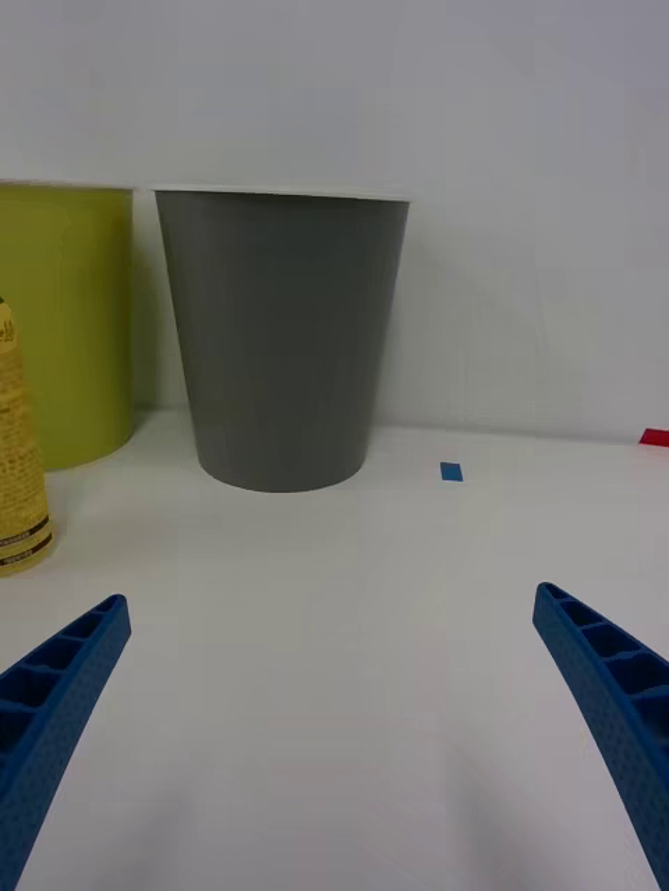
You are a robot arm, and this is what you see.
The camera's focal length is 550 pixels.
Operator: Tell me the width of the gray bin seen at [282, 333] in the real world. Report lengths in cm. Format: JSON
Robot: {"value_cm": 16.9}
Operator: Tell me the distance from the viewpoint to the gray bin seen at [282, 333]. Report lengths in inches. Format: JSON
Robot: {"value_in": 15.7}
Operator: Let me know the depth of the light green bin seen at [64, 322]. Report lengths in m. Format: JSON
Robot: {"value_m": 0.430}
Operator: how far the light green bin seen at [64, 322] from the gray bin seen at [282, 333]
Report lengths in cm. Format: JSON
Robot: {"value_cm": 17.8}
